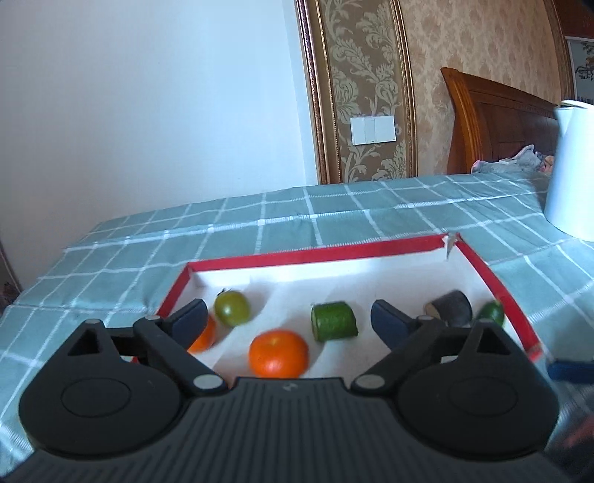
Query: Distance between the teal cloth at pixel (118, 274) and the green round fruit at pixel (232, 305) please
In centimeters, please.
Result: 25.1 cm
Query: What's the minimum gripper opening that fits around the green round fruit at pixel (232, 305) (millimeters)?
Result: 33 mm
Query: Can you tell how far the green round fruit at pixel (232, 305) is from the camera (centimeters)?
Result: 24.3 cm
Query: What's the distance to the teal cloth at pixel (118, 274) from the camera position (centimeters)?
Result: 37.1 cm
